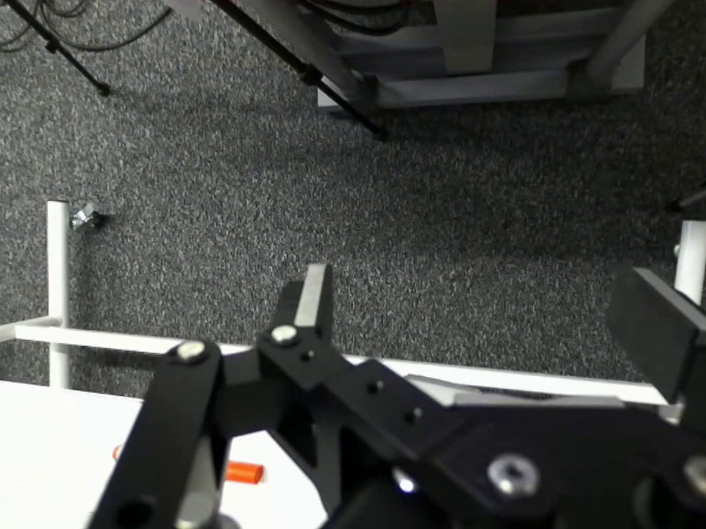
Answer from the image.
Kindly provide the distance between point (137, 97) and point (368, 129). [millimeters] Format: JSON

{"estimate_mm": 555}

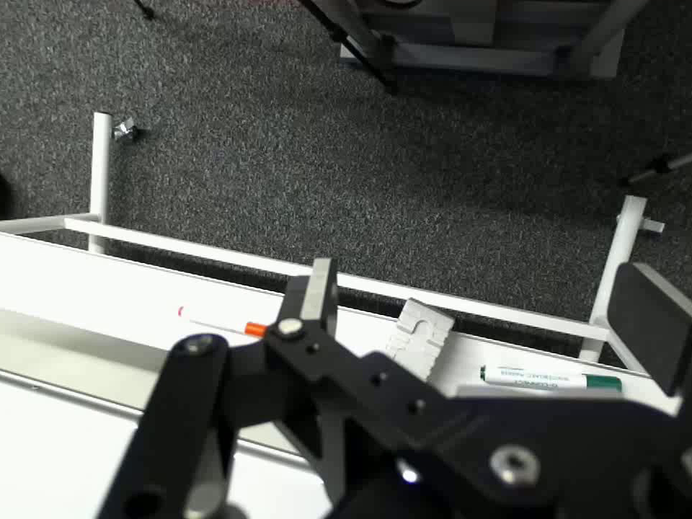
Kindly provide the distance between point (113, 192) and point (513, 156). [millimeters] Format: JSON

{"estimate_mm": 1087}

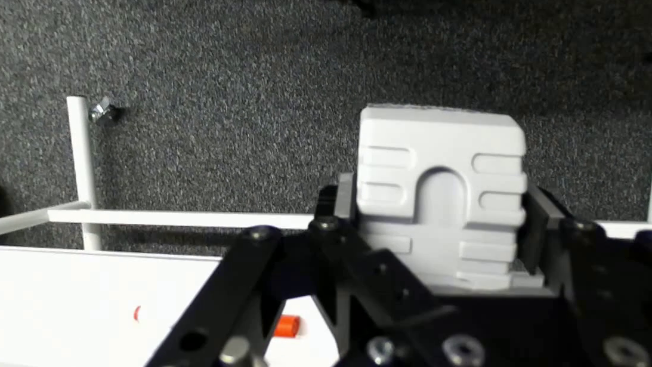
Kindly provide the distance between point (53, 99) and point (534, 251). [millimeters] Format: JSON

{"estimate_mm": 1328}

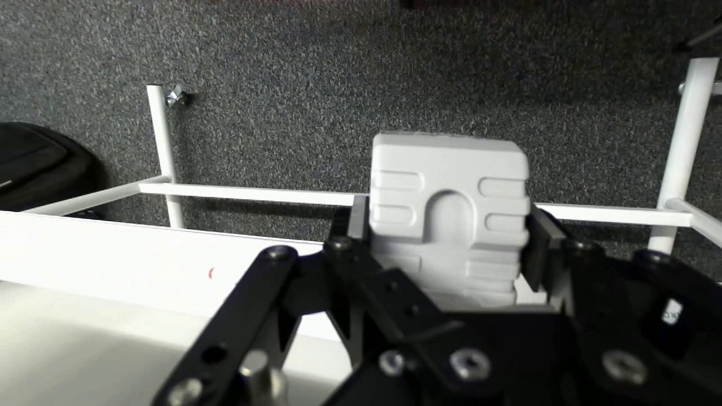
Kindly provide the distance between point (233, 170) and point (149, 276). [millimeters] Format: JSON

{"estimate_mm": 773}

